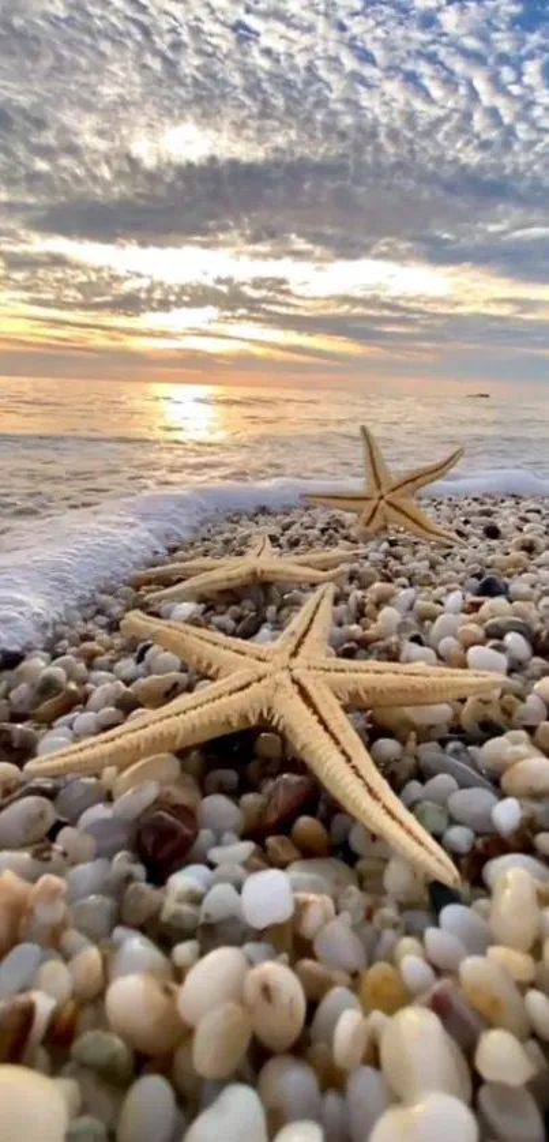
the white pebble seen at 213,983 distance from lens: 9.2 inches
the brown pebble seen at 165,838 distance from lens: 11.0 inches
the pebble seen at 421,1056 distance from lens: 8.5 inches
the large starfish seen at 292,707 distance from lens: 11.9 inches
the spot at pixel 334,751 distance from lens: 11.1 inches
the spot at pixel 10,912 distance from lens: 10.0 inches
